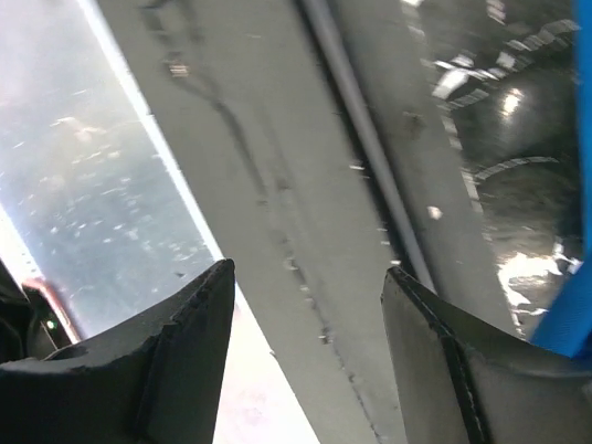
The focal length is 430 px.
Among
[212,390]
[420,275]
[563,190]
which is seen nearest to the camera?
[212,390]

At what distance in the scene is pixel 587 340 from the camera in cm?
13.0

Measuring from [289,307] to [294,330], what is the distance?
0.018 meters

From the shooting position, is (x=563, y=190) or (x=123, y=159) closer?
(x=563, y=190)

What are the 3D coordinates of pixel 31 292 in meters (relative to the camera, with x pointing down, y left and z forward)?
(0.083, 0.313, 0.518)

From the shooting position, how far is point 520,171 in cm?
15.3

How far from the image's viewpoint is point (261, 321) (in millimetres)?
285

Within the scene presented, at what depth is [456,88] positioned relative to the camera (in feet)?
0.502

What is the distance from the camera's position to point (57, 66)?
11.41 inches

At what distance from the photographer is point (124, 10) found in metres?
0.226

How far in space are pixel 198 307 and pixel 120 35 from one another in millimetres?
194

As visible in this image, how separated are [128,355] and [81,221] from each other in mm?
340

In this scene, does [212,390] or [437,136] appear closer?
[212,390]

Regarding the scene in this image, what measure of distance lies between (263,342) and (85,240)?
200mm

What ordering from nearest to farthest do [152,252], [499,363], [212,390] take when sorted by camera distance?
[499,363] < [212,390] < [152,252]

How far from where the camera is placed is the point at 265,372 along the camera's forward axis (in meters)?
0.310

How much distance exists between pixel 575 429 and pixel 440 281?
15.6 cm

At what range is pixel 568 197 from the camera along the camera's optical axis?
0.484 ft

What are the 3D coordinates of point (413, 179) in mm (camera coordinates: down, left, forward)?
(-18, -50, 183)

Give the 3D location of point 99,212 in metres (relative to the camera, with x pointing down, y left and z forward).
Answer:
(-0.008, 0.156, 0.347)

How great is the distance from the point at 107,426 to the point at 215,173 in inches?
7.57

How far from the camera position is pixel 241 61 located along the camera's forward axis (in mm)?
200

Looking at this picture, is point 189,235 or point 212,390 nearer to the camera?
point 212,390
